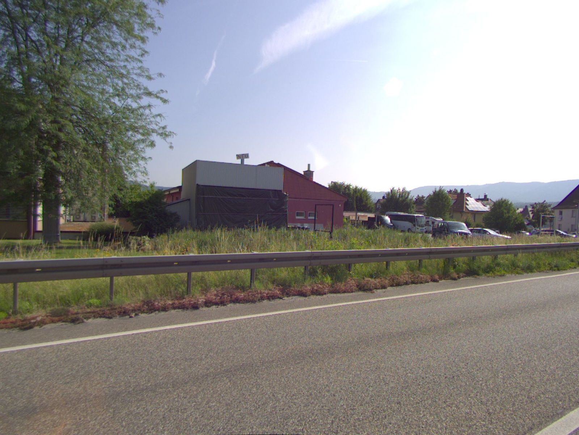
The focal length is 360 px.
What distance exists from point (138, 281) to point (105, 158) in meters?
16.1

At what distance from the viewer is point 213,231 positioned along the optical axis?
19728mm

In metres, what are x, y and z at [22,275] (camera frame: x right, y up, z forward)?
(-3.76, -0.78, 4.80)

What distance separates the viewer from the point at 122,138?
18.5m

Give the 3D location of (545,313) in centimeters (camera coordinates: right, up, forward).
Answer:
(433, -157, 630)

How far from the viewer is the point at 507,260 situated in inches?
487

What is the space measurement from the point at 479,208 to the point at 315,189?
191 ft

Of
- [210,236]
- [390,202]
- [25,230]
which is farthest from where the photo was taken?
[390,202]

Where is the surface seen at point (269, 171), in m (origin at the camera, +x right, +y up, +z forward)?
(-1.37, 3.03, 24.49)

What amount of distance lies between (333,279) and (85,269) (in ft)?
16.7

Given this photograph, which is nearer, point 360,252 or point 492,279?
point 360,252

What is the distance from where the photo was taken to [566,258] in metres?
14.2

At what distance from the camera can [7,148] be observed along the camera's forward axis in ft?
48.9

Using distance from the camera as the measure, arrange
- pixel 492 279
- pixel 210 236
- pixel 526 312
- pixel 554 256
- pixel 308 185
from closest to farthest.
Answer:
pixel 526 312, pixel 492 279, pixel 554 256, pixel 210 236, pixel 308 185

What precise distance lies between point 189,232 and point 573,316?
54.3 ft

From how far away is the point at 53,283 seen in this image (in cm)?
598

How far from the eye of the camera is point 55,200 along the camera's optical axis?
749 inches

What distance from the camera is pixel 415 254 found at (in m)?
9.56

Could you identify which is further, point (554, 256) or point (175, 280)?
point (554, 256)

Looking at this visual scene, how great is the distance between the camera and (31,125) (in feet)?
50.9

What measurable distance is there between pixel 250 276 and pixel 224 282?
22.2 inches

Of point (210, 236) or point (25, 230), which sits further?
point (25, 230)

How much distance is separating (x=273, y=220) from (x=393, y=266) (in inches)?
625
